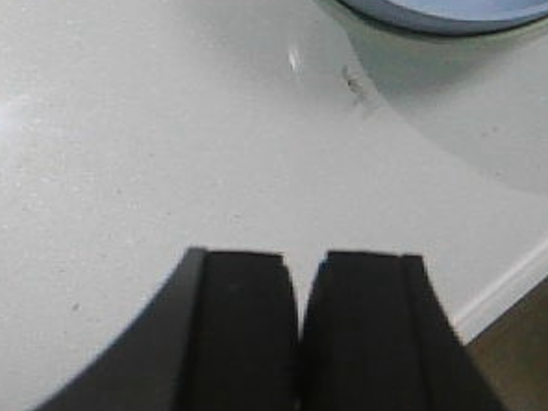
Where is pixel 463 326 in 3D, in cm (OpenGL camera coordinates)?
(6.7, -4.2, -32.5)

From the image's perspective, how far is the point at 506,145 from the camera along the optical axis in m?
0.341

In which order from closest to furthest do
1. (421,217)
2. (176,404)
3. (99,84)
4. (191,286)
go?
1. (176,404)
2. (191,286)
3. (421,217)
4. (99,84)

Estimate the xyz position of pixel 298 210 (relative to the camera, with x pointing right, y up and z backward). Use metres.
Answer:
(0.009, -0.002, -0.341)

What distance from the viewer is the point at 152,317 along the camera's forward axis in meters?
0.099

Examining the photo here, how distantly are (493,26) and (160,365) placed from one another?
224mm

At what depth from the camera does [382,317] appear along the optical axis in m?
0.101

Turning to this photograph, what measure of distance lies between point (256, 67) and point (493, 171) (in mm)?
101

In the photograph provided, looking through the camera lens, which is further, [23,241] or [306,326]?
[23,241]

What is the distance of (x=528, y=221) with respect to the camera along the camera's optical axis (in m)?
0.332

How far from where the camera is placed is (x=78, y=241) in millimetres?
346

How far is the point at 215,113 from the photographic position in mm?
355

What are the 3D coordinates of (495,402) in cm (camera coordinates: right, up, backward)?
(2.1, -1.8, -8.8)

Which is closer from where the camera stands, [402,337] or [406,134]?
[402,337]

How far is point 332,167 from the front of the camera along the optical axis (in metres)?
0.345

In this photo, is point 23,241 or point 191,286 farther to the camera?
point 23,241

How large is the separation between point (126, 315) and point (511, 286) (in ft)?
0.455

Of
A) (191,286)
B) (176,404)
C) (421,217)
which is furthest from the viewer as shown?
(421,217)

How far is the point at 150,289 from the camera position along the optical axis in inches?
13.32

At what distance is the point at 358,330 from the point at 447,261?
0.784 feet

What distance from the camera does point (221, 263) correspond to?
112 millimetres

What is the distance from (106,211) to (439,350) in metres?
0.265
